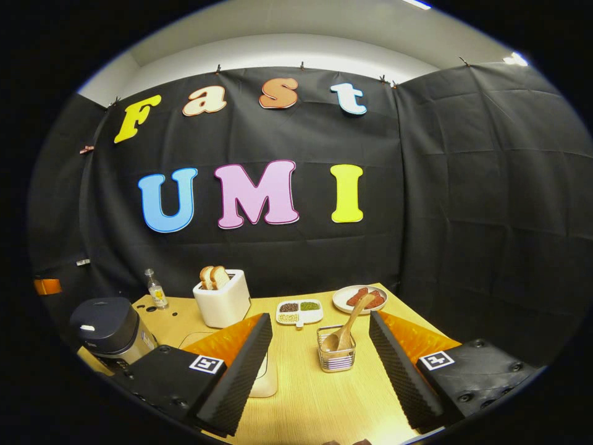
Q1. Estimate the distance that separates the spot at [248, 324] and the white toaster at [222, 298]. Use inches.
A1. ~18.3 inches

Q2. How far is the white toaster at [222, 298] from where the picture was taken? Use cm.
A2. The depth is 51.5 centimetres.

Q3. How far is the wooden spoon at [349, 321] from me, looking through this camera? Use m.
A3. Somewhere near 0.381 metres.

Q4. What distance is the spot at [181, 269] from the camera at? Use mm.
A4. Depth: 775 millimetres.

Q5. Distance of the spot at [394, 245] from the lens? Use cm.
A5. 103.4 centimetres from the camera.

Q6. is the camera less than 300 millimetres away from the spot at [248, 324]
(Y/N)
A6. Y

